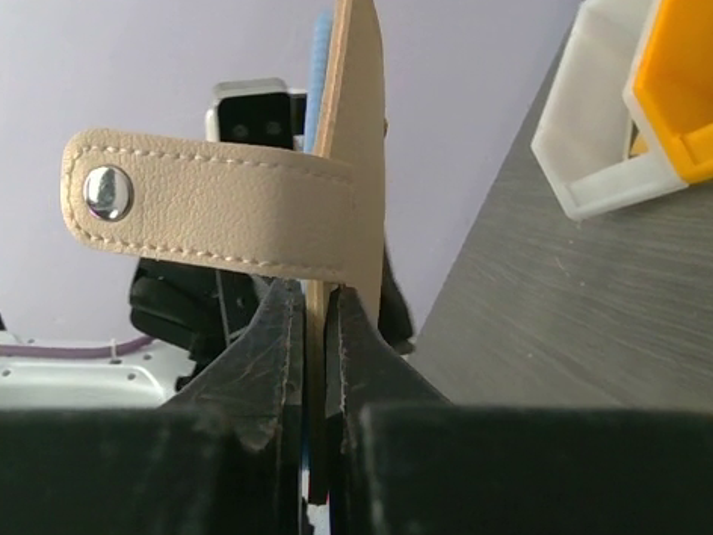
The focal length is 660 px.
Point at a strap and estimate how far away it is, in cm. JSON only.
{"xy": [237, 207], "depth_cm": 10.5}
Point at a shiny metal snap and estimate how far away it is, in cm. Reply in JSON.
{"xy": [109, 188], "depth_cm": 10.7}
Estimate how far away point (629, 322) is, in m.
0.428
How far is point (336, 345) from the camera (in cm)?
10.1
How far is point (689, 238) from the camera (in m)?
0.410
